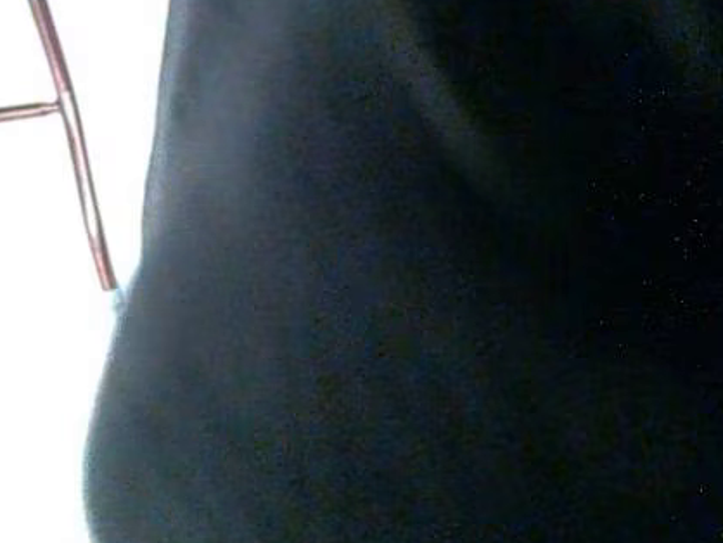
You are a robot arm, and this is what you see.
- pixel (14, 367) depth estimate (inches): 29.9
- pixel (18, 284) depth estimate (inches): 31.2
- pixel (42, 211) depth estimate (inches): 32.5
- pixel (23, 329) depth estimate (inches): 30.5
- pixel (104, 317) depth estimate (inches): 30.8
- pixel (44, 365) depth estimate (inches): 30.0
